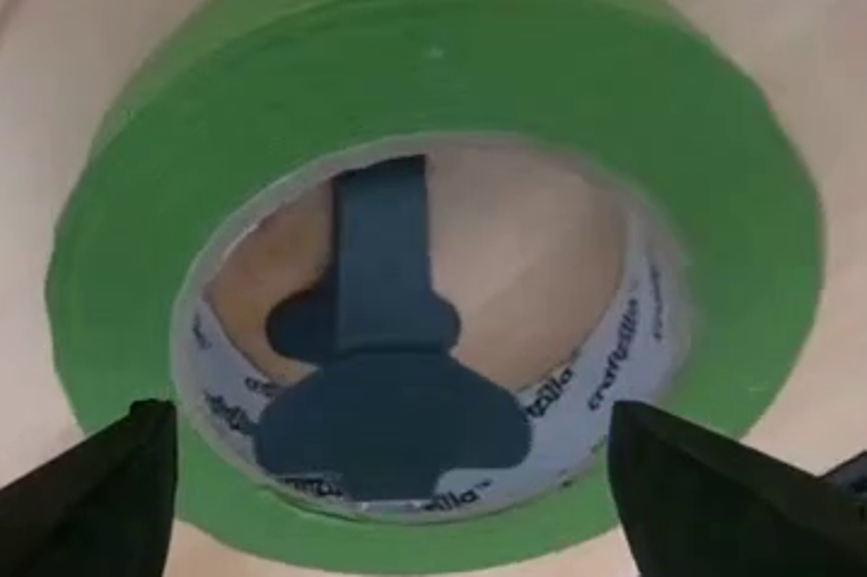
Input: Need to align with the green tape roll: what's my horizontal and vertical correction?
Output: right: 2 millimetres, up: 55 millimetres
